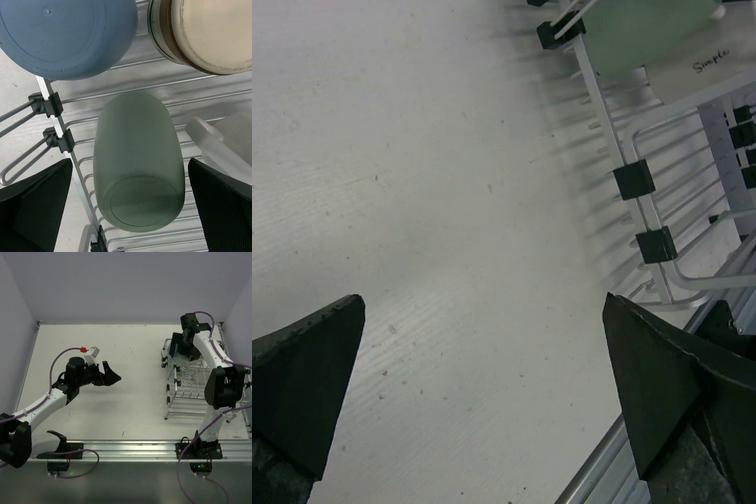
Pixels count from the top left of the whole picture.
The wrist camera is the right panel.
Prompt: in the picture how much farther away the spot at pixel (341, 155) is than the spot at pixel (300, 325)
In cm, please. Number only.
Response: 16.3

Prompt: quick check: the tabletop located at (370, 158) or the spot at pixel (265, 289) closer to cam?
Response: spot at pixel (265, 289)

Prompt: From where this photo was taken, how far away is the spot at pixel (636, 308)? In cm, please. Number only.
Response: 12.7

